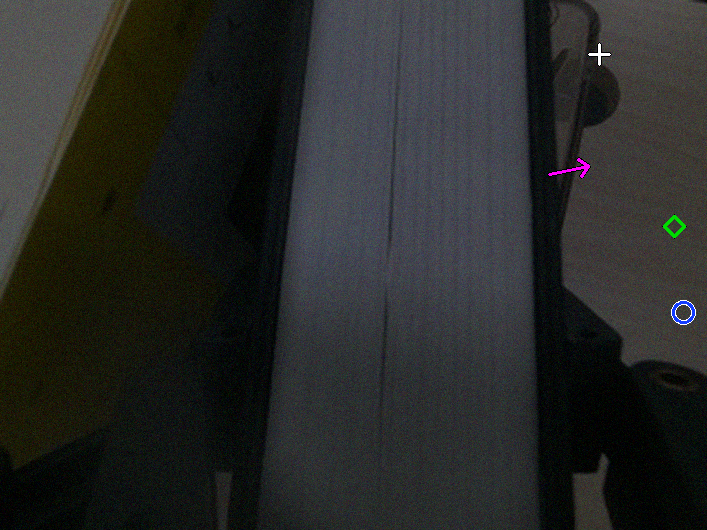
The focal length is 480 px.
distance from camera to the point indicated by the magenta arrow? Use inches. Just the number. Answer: 11.4
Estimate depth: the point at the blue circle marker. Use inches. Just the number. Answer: 10.6
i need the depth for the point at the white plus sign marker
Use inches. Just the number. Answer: 12.0
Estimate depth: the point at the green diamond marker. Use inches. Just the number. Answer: 11.0
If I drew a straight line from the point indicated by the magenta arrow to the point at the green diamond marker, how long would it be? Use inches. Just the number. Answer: 2.3
